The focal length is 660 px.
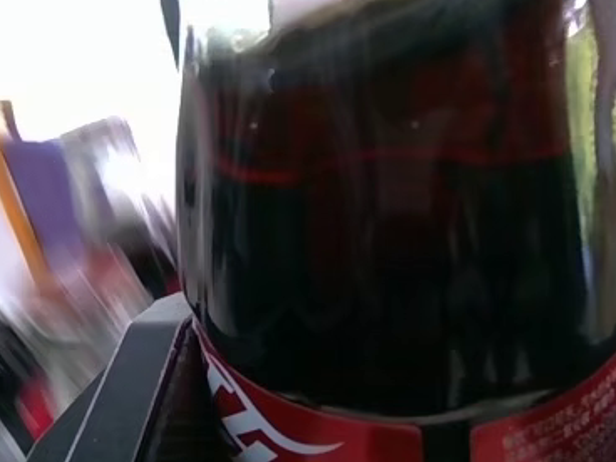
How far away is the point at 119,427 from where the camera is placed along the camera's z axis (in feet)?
0.205

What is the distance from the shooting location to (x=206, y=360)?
0.232 ft

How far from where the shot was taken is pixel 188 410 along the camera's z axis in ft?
0.225

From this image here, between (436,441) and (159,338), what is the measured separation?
0.111ft

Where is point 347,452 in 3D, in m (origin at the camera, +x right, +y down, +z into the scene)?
(0.004, 0.020, 0.060)

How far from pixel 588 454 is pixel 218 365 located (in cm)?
3.8

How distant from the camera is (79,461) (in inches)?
2.34

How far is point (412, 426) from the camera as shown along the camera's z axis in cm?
5.7

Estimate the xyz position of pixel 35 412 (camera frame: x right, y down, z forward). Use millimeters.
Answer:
(-97, 65, 233)

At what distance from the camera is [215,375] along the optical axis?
2.68 inches

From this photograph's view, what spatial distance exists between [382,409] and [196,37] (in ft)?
0.129

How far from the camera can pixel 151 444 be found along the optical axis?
0.200ft

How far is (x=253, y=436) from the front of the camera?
0.216ft

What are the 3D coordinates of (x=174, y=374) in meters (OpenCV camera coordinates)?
(-0.014, 0.015, 0.069)

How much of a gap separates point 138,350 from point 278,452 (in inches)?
0.80

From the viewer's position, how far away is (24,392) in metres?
0.231

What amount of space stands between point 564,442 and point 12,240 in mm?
423

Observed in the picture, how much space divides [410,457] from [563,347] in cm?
1.7
